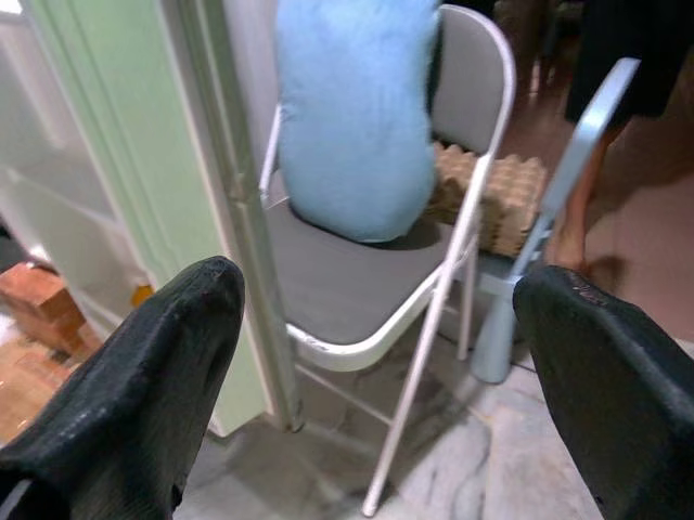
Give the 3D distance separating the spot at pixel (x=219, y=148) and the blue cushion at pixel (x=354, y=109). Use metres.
0.337 m
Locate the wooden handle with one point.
I can't spot any wooden handle.
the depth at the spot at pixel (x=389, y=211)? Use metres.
0.691 m
